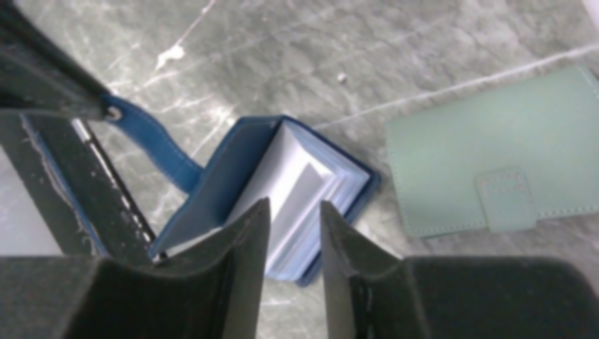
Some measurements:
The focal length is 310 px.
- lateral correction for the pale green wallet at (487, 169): 0.10 m right
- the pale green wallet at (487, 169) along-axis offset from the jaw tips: 0.02 m
